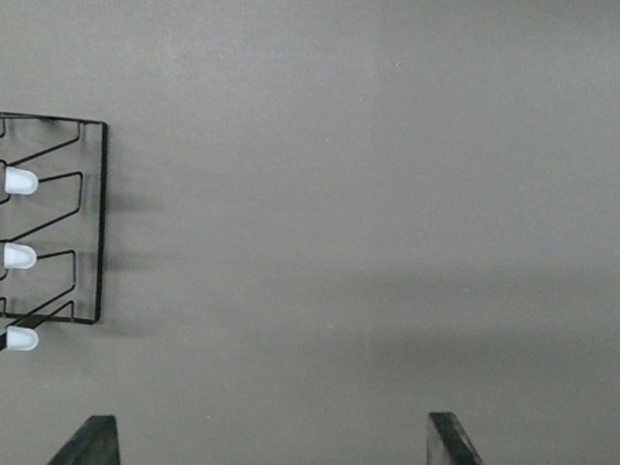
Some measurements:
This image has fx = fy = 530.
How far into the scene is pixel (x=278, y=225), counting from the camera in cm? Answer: ~57.8 cm
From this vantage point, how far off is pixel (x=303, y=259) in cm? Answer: ~58.4 cm
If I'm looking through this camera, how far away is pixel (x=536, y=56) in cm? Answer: ~54.7 cm
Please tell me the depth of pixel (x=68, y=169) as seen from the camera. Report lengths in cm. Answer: ~57.0 cm
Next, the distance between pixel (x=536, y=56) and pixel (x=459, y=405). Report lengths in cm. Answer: ~39.3 cm
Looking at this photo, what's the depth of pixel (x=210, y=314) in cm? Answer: ~59.6 cm
